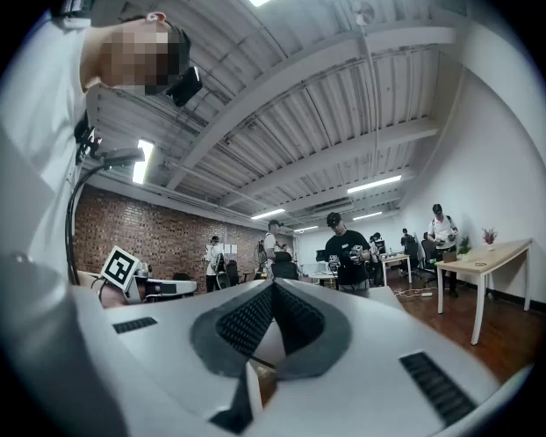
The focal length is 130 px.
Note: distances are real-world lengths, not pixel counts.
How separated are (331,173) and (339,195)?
0.87 metres

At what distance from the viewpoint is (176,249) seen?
2.88m

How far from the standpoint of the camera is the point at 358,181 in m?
3.27

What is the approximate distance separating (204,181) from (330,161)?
9.593 feet

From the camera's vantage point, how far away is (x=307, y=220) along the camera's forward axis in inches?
212.16

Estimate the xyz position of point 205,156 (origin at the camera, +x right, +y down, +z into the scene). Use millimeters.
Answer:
(-1301, -1199, 2233)

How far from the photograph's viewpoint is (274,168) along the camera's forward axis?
2779mm

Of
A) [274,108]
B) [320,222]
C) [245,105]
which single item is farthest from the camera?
[320,222]

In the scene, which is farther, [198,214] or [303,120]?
[198,214]

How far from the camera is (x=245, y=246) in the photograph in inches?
191.05

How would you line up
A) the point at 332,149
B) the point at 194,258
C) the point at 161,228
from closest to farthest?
the point at 332,149, the point at 161,228, the point at 194,258

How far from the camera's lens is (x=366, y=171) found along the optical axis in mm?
2826

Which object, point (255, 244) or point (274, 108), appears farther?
point (255, 244)

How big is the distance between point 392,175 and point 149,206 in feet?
20.56

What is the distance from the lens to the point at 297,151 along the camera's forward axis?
232.1cm

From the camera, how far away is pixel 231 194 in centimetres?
366.5

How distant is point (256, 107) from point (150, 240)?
338.2 cm

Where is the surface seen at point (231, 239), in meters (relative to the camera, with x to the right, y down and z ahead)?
(-1.440, 0.734, 4.415)

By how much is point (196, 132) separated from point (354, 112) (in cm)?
246.0

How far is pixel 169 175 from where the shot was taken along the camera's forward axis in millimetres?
2550

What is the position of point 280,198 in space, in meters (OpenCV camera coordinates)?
(0.245, -0.662, 4.262)

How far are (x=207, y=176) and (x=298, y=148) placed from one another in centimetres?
213.4

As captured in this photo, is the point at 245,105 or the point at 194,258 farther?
the point at 194,258
